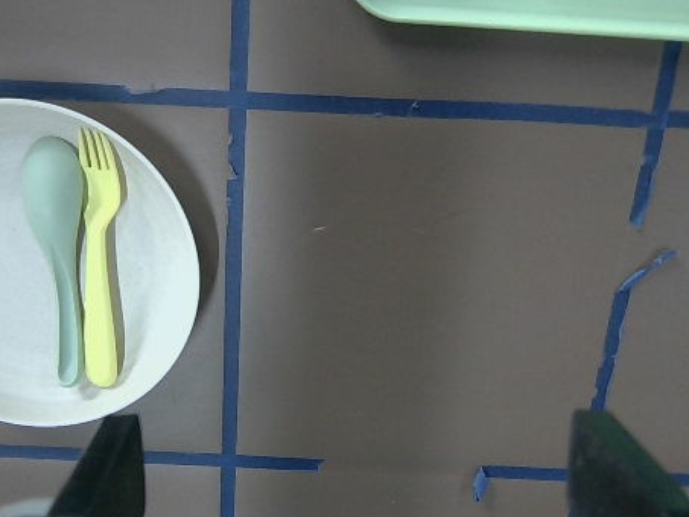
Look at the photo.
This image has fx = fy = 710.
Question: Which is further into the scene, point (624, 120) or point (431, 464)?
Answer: point (431, 464)

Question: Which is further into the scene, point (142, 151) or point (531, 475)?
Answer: point (531, 475)

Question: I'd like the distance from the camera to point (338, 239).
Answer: 43.1 cm

